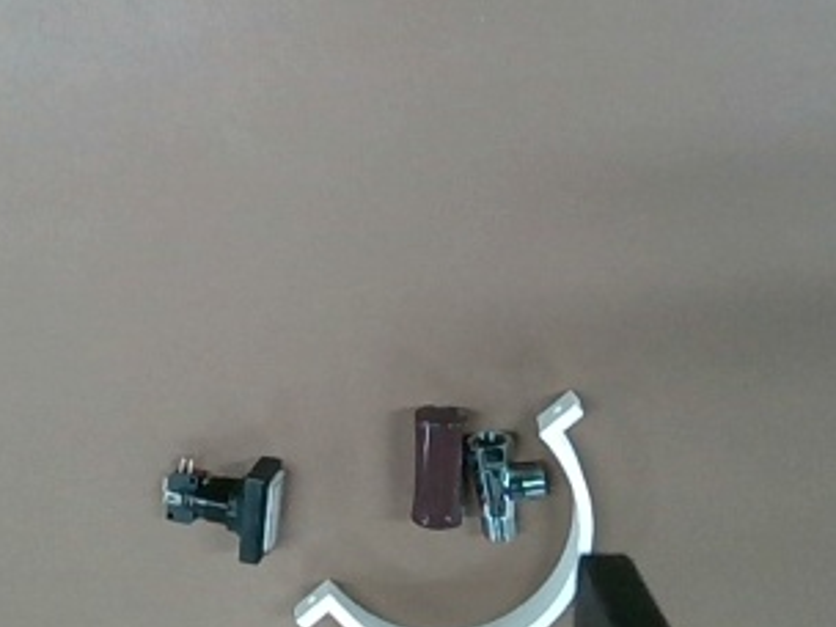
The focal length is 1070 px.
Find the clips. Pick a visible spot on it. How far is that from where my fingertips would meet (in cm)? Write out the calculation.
Where the fingertips would meet: pixel (260, 612), depth ≈ 16.4 cm
Clips: pixel (229, 496), depth ≈ 58.4 cm
Forward = object depth - fingertip depth = 58.4 - 16.4 = 42.0 cm
Right of the fingertips ≈ -4.3 cm
Down from the fingertips ≈ 9.5 cm
Straight-line distance = sqrt(forward^2 + right^2 + down^2) = sqrt(42.0^2 + (-4.3)^2 + 9.5^2) = 43.3 cm
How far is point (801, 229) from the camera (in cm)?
56.6
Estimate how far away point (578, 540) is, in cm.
57.3
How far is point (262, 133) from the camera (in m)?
0.573
